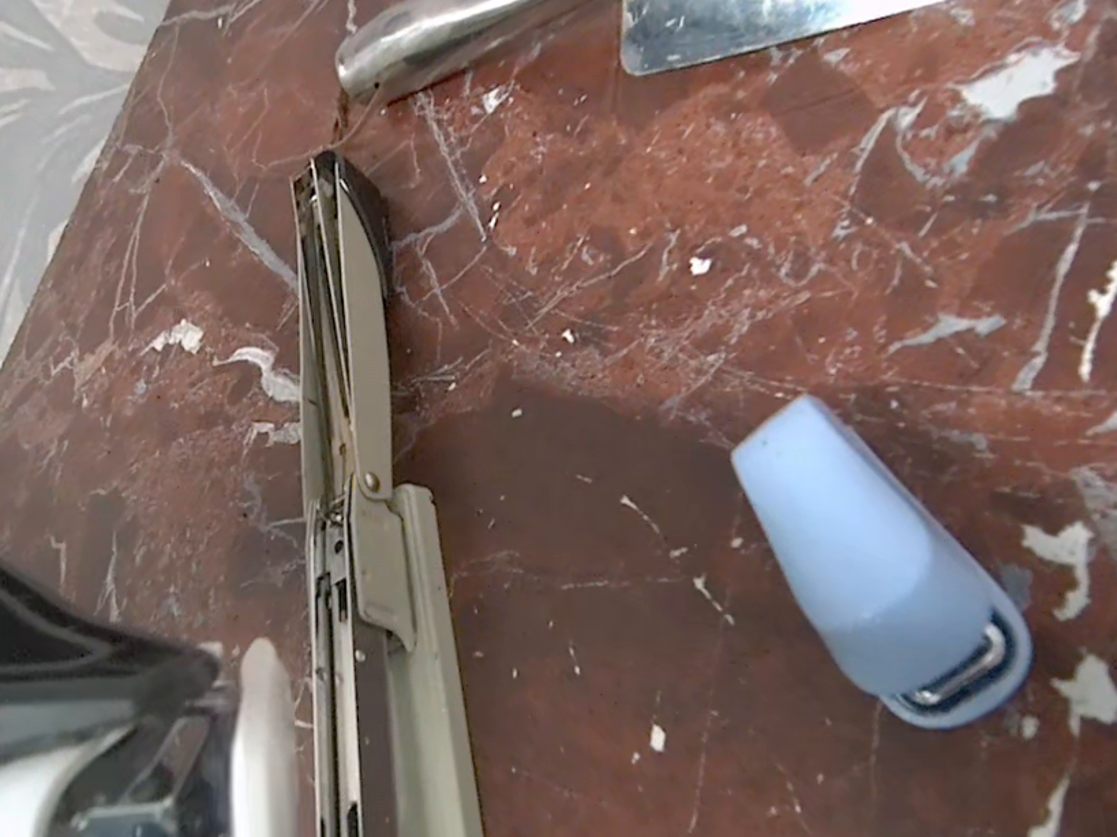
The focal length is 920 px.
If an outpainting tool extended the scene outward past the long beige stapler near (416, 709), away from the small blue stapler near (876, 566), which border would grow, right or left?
left
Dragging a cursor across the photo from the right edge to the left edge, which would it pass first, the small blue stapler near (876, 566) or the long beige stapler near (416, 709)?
the small blue stapler
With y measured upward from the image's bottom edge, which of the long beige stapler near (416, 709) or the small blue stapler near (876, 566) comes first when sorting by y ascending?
the long beige stapler
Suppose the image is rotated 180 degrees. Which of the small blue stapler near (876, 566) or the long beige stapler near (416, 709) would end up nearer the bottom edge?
the small blue stapler
